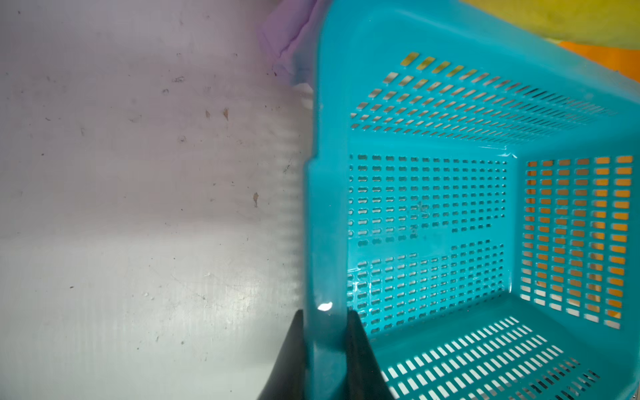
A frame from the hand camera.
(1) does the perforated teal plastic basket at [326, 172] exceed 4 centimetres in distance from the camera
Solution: yes
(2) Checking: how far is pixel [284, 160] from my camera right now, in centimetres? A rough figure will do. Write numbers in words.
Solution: eighteen centimetres
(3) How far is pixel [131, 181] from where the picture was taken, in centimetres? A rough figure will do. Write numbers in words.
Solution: fifteen centimetres
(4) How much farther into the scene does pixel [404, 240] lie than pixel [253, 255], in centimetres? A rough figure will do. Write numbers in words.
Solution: five centimetres
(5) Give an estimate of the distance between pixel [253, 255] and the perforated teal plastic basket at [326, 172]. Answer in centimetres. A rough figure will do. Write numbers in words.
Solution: thirteen centimetres
